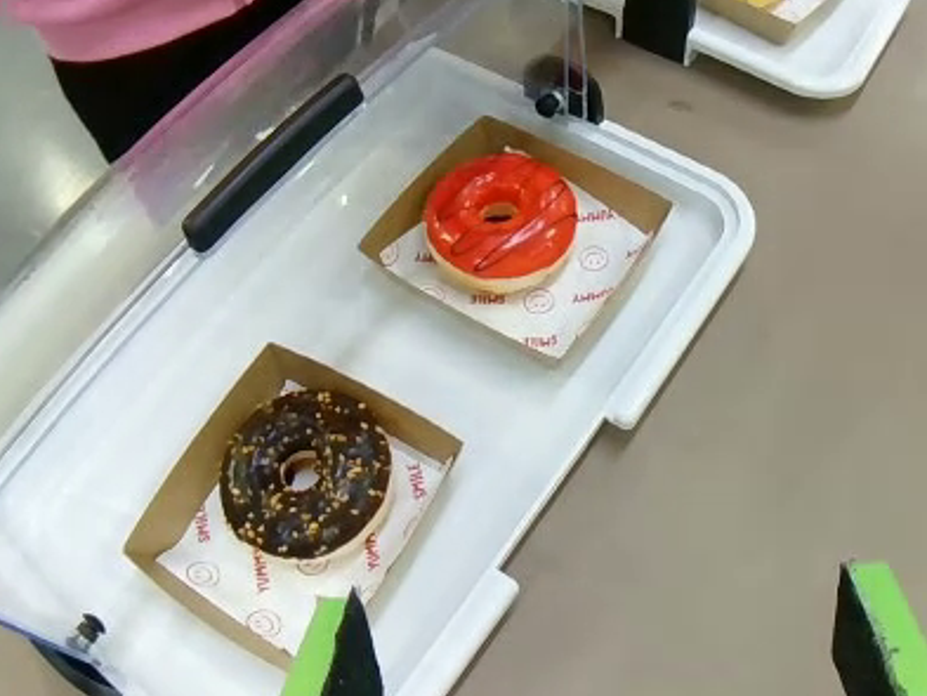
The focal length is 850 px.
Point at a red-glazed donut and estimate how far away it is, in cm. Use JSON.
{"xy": [501, 215], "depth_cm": 50.2}
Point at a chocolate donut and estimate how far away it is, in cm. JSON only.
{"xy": [307, 465], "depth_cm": 41.9}
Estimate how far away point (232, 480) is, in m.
0.41
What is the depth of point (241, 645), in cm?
37.6
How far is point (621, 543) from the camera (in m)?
0.44
